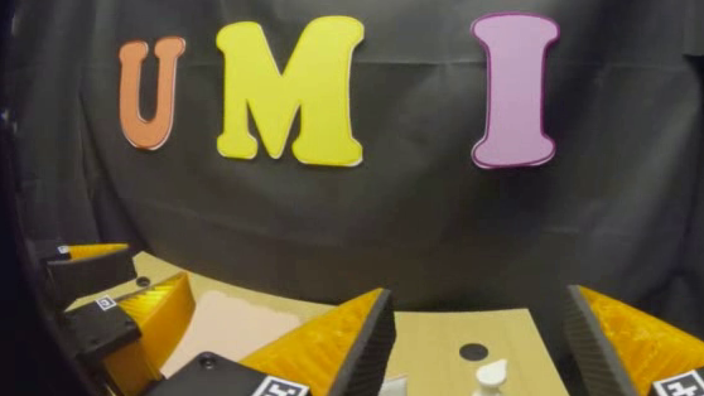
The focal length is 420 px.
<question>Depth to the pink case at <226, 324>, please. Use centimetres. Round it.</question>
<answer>88 centimetres</answer>
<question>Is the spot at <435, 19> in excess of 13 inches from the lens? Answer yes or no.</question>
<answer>Yes</answer>
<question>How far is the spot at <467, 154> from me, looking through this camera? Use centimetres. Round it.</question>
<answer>76 centimetres</answer>
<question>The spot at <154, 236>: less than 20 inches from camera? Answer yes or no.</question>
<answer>No</answer>
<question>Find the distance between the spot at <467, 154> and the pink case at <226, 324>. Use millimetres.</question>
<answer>683 millimetres</answer>
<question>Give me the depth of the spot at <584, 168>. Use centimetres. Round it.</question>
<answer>73 centimetres</answer>
